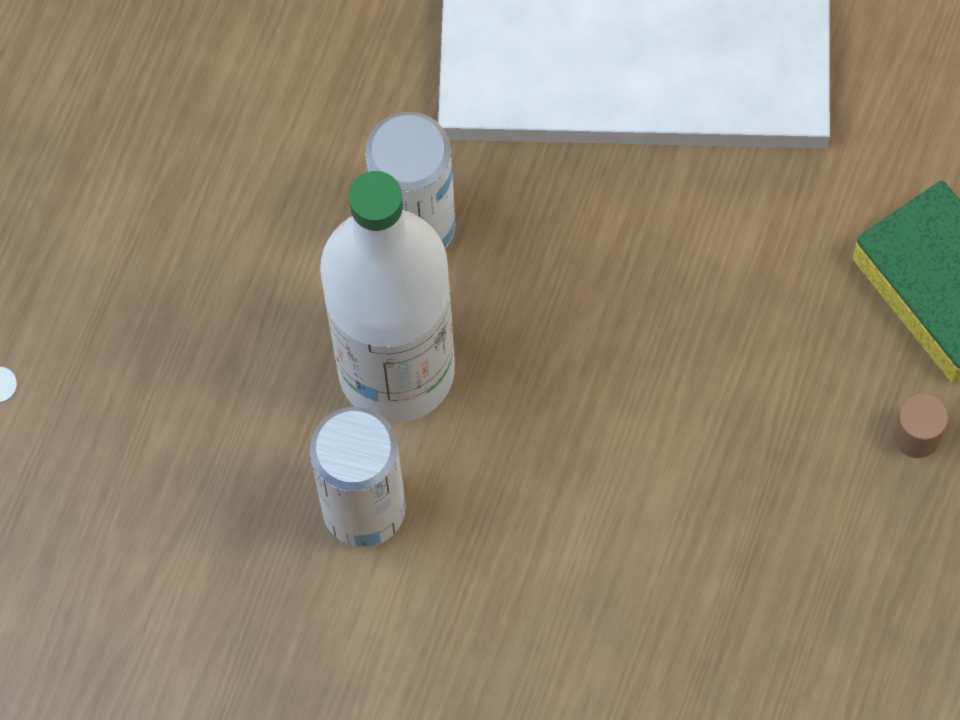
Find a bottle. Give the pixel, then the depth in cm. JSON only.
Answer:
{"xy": [388, 304], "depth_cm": 199.3}

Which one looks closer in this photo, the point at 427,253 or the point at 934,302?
the point at 427,253

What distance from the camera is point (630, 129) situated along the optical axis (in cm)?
222.3

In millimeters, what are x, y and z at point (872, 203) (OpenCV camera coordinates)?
(258, -103, 2227)

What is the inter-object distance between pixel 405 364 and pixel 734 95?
31.7cm

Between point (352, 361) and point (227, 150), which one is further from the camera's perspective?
point (227, 150)

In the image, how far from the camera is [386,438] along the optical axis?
2039 mm

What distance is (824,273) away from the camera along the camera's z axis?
2211mm

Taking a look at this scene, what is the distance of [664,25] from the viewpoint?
224.7 centimetres

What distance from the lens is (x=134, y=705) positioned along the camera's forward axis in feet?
6.972

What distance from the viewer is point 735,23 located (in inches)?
88.45

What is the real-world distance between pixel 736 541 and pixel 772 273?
0.184 m

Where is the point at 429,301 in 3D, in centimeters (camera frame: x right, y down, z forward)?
(-3.0, -3.5, 200.7)

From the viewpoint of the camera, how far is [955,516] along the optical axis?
215.7 cm

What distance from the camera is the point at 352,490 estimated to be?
2033 mm

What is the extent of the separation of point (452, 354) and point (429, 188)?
0.380 feet

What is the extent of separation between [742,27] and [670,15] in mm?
48
